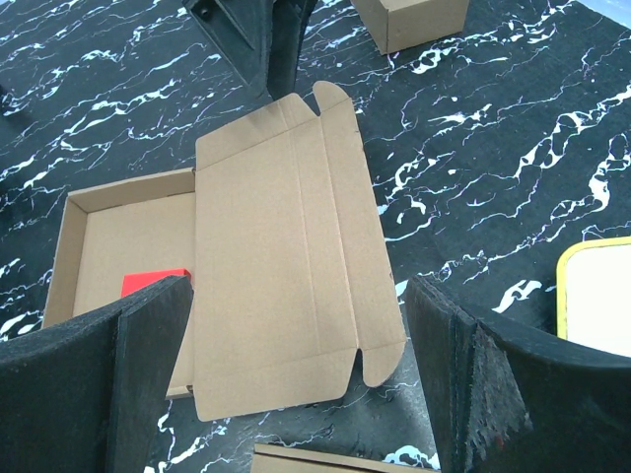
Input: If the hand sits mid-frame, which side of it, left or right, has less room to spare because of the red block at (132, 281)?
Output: Left.
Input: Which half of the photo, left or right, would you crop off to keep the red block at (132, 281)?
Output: Right.
